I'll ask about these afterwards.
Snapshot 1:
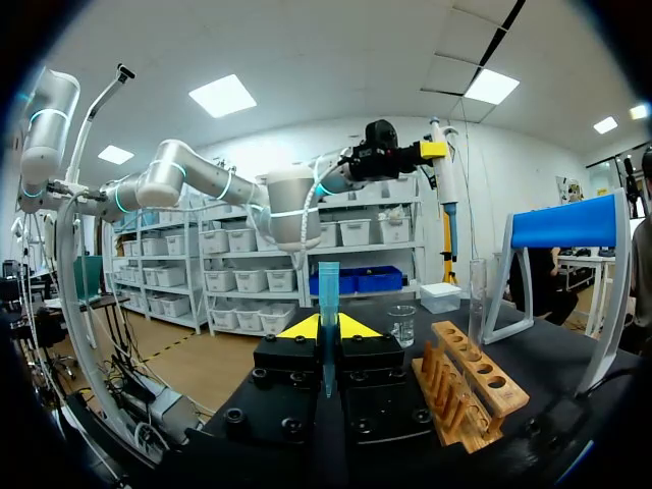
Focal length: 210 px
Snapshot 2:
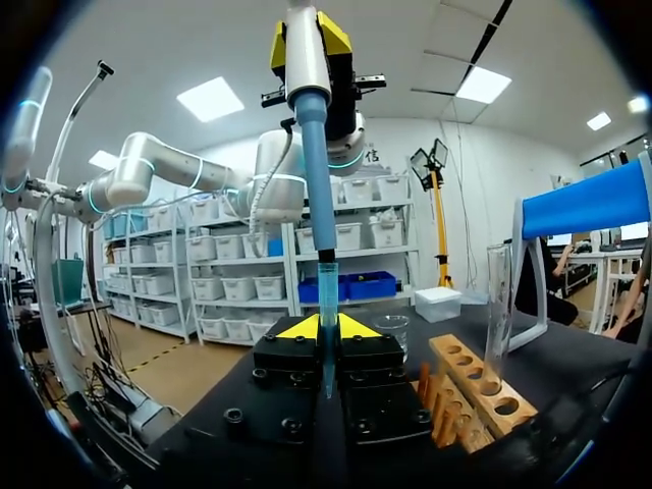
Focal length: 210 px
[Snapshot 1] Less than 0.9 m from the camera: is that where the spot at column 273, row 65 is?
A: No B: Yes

A

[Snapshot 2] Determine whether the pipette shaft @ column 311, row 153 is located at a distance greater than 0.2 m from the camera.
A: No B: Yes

A

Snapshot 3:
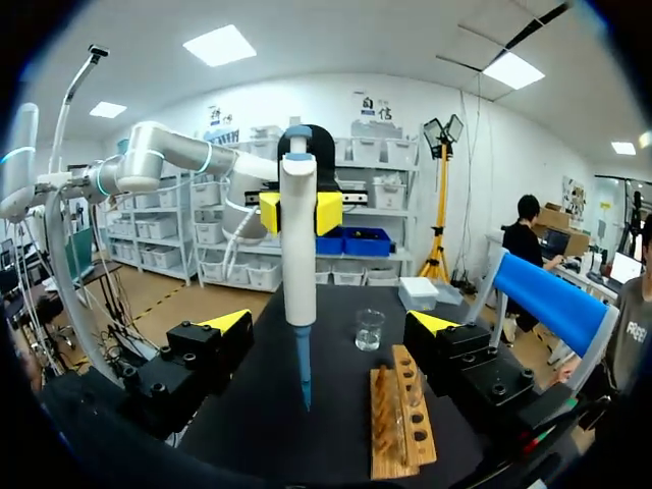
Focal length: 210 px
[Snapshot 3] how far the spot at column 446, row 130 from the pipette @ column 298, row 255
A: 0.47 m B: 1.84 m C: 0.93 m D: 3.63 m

B

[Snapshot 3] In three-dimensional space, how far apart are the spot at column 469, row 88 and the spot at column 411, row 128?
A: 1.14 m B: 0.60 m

A

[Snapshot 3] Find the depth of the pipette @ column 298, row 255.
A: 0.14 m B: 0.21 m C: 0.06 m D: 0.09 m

A

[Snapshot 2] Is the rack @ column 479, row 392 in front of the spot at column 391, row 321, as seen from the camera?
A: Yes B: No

A

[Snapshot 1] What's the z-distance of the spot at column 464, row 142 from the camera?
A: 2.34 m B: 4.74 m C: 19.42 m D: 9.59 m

A

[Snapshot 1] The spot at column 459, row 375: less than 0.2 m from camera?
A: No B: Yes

A

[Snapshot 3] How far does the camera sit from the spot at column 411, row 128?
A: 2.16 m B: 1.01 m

A

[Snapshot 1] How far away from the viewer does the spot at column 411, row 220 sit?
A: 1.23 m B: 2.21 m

B

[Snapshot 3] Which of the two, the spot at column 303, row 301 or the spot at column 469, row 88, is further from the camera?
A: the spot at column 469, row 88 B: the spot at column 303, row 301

A

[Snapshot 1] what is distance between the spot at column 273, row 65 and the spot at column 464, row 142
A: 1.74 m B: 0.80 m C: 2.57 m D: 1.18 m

C

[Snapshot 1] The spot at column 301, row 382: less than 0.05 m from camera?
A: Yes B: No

B

